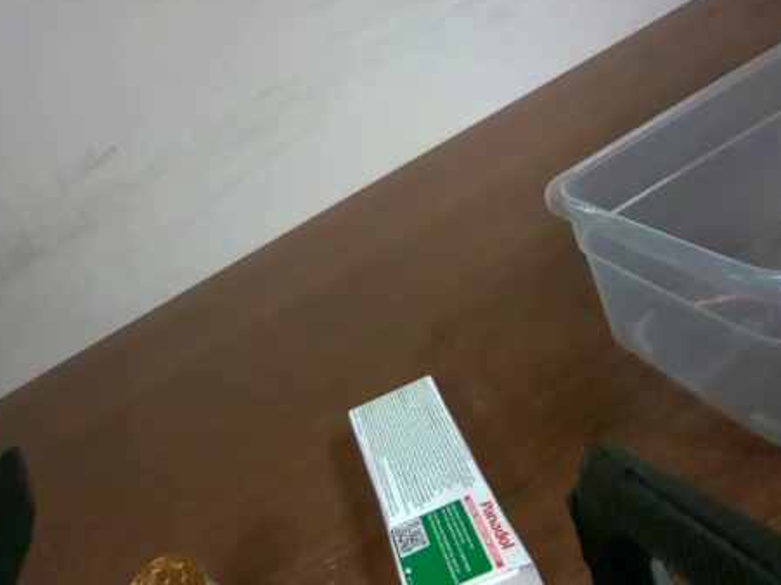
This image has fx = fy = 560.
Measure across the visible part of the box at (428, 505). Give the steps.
Actual size ≈ 4.7 cm
Edges: (387, 526), (481, 479)
Size in pixels = √((481 - 387)² + (526 - 479)²) = 105 px
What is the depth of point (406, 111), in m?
0.62
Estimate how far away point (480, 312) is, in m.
0.38
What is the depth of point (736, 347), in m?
0.22
